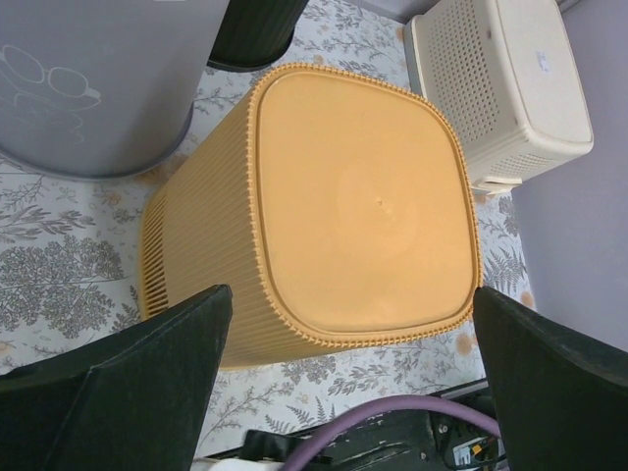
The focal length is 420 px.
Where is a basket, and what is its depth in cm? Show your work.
Position in the image: (312, 210)
Endpoints: (276, 69), (323, 353)
Size in the image = √((323 - 276)² + (353 - 69)²) = 288 px
Physical size ≈ 18.7 cm
Depth = focal length · physical size / size in the image = 420 · 18.7 / 288 = 27.3 cm
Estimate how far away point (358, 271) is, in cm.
28.2
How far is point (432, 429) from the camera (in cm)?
65.5
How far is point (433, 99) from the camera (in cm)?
78.1
